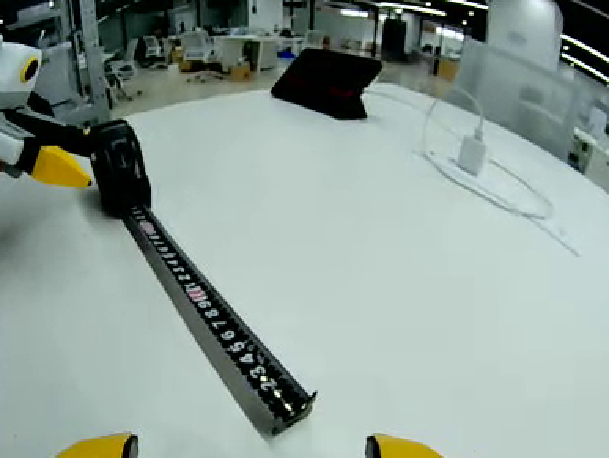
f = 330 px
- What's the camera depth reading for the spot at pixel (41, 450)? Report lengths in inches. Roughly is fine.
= 4
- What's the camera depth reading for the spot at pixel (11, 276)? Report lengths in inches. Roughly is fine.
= 8
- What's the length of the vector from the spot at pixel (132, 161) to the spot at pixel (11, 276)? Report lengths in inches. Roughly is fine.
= 6
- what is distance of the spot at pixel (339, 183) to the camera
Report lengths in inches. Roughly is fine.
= 14
